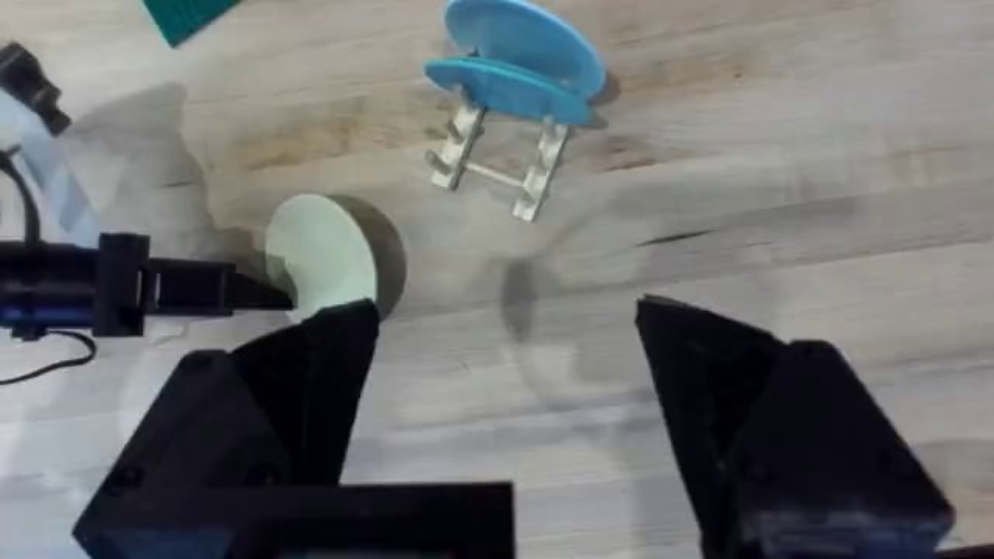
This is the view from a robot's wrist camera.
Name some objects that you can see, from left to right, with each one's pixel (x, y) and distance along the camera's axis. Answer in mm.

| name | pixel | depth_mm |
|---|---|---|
| blue plate | [491, 84] | 364 |
| blue plate | [521, 33] | 356 |

